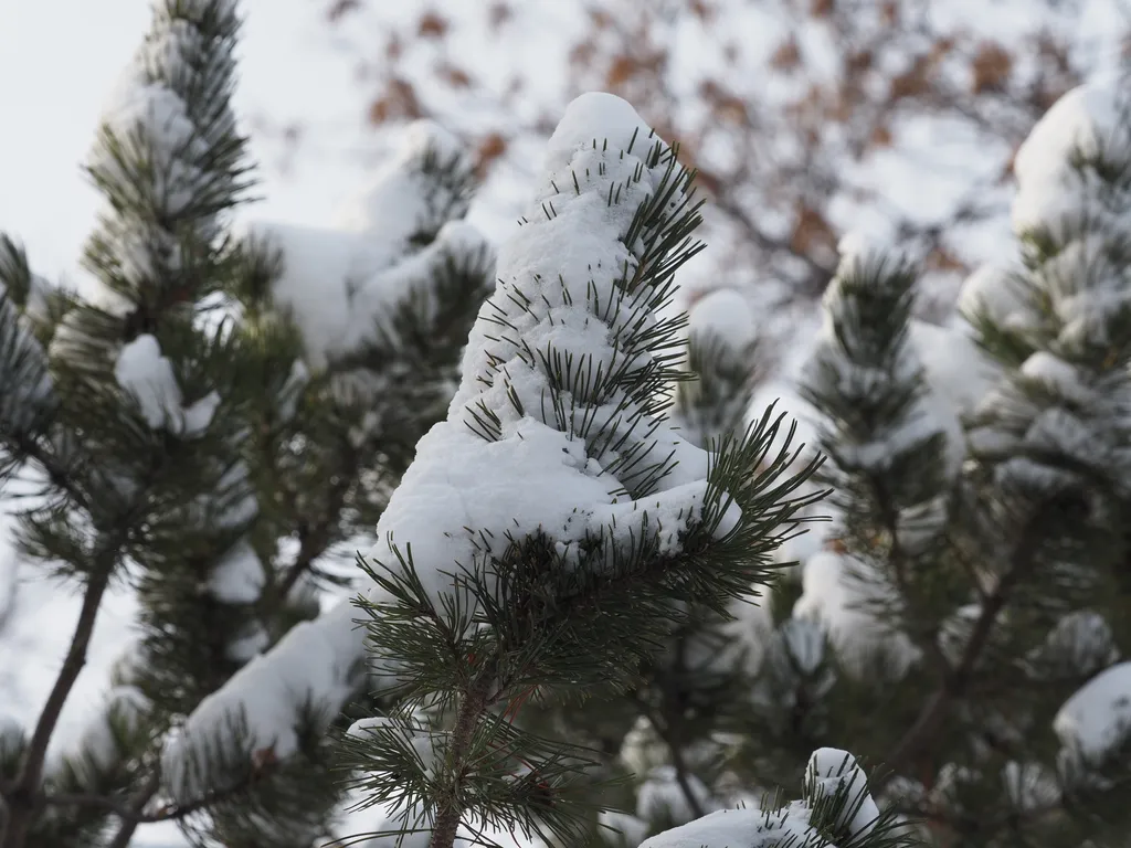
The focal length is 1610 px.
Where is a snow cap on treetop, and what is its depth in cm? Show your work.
Pixel: (588, 134)
Endpoints: (550, 139), (643, 120)
Size in the image = √((643 - 550)² + (139 - 120)²) = 95 px
Physical size ≈ 5.5 cm
Depth = focal length · physical size / size in the image = 1610 · 5.5 / 95 = 93.2 cm
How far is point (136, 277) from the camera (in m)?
1.380
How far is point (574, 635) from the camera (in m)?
0.840
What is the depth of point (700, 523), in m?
0.805
